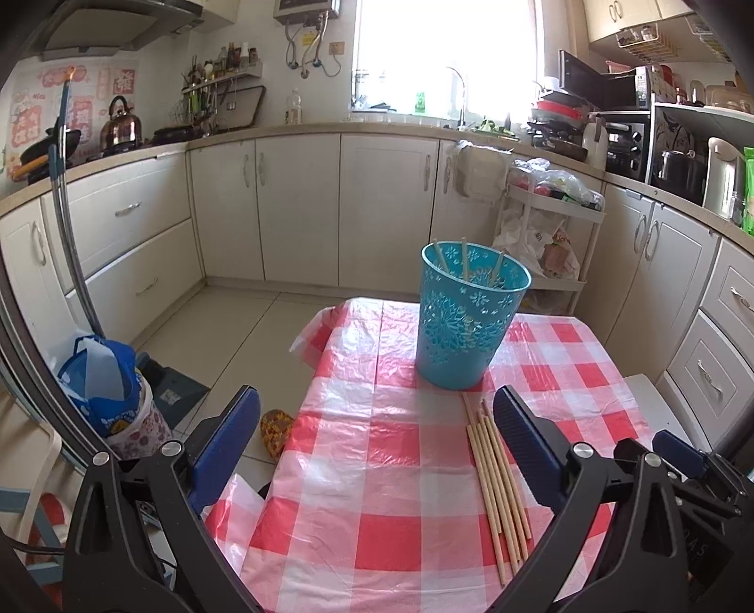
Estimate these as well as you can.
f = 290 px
If the robot picked up the turquoise cut-out bin at (467,320) and carried it to the white trolley at (547,226), would that object end up farther from the camera or closer to it than where it started?
1: farther
2: closer
1
In image coordinates, must the white trolley at (547,226) move up or down to reach the turquoise cut-out bin at (467,320)?
1: down
2: up
1
